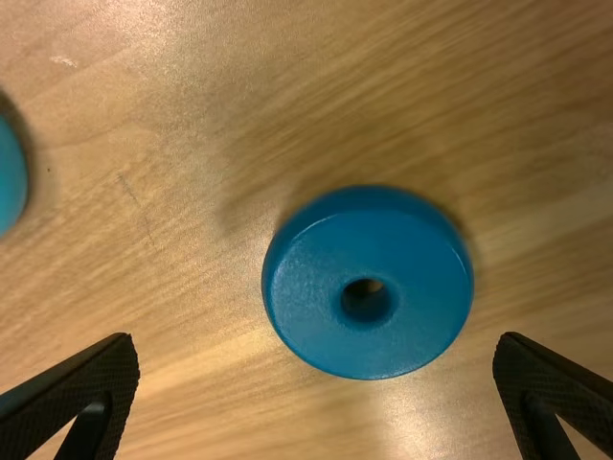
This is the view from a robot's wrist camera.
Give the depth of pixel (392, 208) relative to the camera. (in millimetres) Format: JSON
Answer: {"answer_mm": 106}
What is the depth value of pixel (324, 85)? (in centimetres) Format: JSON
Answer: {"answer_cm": 11}
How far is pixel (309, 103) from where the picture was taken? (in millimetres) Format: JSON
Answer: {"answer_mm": 113}
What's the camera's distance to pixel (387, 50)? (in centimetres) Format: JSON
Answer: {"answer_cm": 11}
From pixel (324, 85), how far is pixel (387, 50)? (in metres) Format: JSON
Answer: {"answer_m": 0.02}
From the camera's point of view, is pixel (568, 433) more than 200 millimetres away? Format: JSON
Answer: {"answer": false}
